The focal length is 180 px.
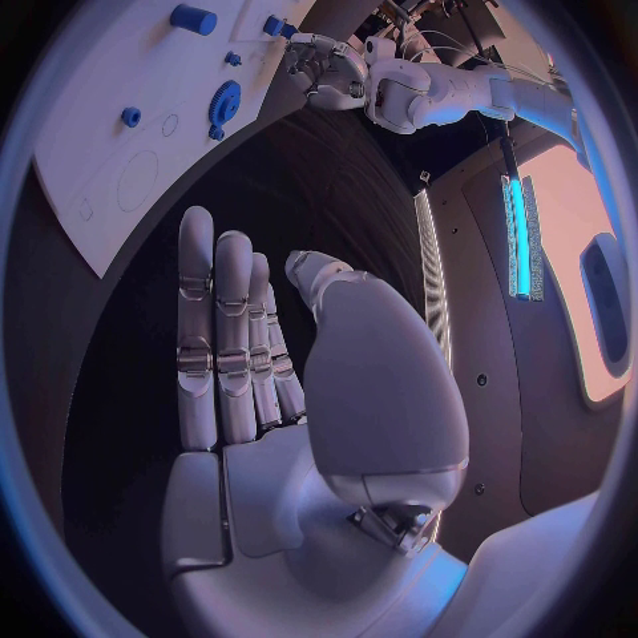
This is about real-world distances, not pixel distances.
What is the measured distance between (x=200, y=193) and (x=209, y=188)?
2.3 centimetres

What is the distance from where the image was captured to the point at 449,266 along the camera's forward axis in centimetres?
168.8

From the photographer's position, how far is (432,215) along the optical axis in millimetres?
2092

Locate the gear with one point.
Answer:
(223, 105)

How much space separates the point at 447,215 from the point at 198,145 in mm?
2749

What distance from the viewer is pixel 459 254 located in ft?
5.290

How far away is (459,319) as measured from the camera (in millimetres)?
1437

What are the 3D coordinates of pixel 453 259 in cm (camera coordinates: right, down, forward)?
(162.8, -55.3, 166.4)

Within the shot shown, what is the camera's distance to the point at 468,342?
1294mm

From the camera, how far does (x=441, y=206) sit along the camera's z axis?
6.504 ft

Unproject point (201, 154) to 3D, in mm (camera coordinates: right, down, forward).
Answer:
(-185, -215, 209)

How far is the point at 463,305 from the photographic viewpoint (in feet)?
4.726

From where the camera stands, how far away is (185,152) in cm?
16.8
